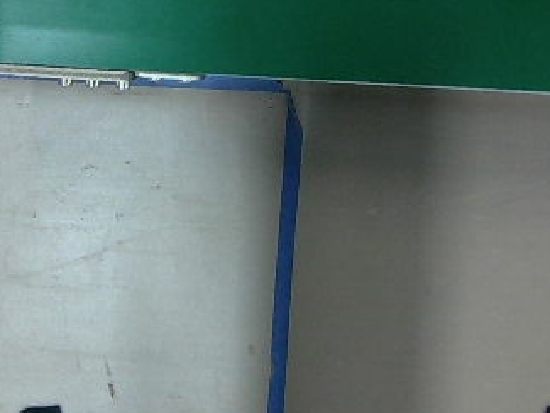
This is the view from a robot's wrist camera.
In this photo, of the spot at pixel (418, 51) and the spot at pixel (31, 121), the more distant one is the spot at pixel (31, 121).
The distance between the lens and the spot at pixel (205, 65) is 38 cm.
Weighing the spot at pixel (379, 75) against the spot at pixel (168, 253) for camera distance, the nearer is the spot at pixel (379, 75).
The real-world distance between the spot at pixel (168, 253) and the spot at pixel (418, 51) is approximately 19 cm.
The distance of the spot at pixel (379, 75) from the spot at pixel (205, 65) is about 9 cm.
